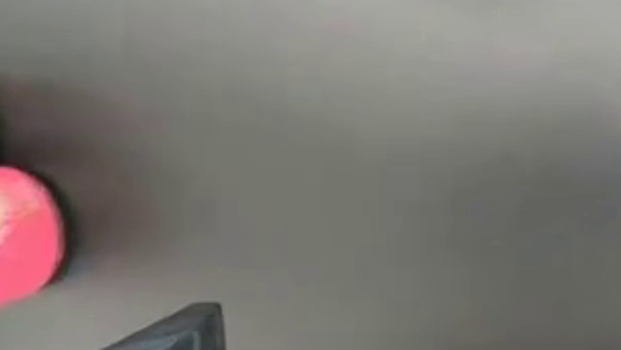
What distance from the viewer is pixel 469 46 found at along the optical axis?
10.21 inches

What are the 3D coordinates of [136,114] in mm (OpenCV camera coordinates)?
(-79, -27, 321)

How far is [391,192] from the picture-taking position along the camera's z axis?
0.907 ft

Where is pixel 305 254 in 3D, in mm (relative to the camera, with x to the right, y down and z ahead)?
(-1, 35, 294)

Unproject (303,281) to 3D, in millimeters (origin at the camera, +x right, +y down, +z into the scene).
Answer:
(-2, 47, 296)

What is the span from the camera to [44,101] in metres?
0.34

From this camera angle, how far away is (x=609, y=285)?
24.5 cm

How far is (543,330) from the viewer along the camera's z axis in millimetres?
256

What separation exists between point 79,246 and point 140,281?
3.8 cm

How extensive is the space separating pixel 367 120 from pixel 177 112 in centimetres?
9.0

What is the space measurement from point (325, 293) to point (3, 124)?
0.19 meters

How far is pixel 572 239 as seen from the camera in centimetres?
24.9

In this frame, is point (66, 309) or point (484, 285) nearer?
point (484, 285)

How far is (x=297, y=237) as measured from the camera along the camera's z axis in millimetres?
295

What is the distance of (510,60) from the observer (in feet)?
0.83

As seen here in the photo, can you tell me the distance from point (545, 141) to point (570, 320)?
0.07 metres

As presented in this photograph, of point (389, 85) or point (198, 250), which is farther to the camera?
point (198, 250)

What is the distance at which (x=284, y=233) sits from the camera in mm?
297

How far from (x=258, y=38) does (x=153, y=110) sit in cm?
6.2

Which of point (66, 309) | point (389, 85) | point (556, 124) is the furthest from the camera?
point (66, 309)

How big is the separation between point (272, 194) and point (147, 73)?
0.267ft

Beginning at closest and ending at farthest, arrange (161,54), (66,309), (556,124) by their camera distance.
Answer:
(556,124), (161,54), (66,309)

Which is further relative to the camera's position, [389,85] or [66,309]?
[66,309]
